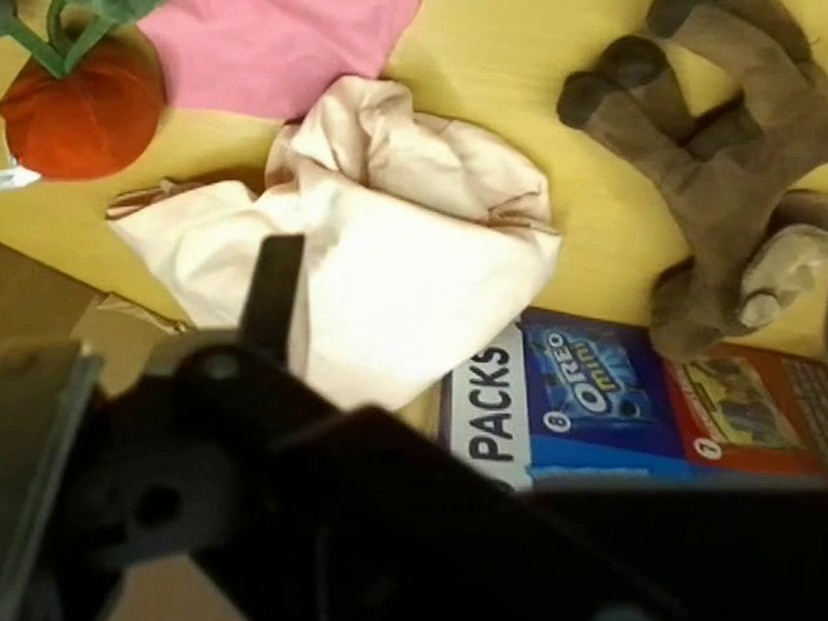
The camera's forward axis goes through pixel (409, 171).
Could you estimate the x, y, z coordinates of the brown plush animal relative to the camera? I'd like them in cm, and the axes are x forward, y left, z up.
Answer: 47.7, -16.9, 1.4
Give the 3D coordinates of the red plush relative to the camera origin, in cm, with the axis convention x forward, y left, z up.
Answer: 48.1, 15.9, 2.9
